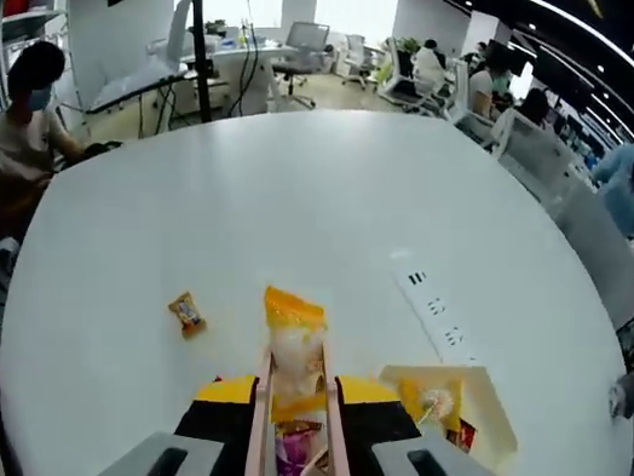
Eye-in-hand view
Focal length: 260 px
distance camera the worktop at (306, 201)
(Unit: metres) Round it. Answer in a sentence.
The distance between the lens and the worktop at (306, 201) is 0.35 m.
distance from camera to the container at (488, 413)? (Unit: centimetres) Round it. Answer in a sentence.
The container at (488, 413) sits 17 cm from the camera.
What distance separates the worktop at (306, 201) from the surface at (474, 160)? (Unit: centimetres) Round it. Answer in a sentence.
The surface at (474, 160) lies at a distance from the worktop at (306, 201) of about 52 cm.
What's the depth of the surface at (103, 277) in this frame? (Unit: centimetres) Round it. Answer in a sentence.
From where the picture was taken, the surface at (103, 277) is about 23 cm away.
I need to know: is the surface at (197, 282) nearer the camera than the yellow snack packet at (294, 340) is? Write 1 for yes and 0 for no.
0
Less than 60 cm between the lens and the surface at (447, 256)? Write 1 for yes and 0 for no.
1
